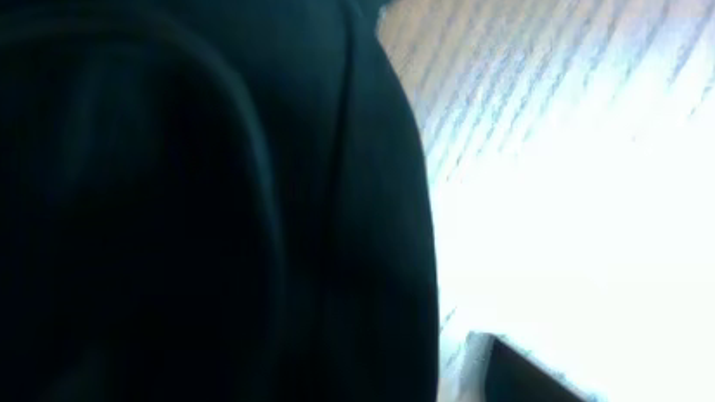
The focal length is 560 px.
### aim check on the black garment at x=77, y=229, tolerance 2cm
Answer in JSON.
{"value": false}

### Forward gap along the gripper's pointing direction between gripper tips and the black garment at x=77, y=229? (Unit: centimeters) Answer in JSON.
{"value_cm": 2.1}

